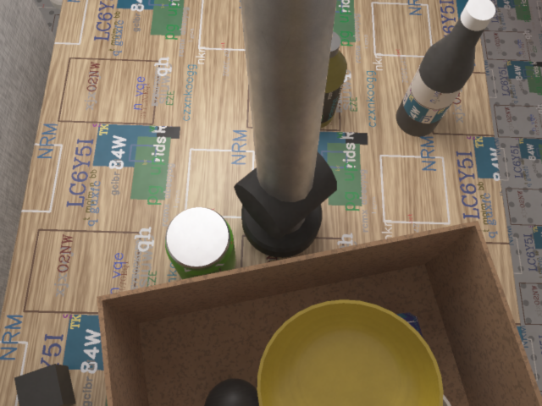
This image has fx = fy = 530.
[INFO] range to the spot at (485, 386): 0.574 metres
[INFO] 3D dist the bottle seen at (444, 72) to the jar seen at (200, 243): 0.344 metres
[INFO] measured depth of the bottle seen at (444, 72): 0.615 metres
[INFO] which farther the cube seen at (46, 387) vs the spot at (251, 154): The spot at (251, 154)
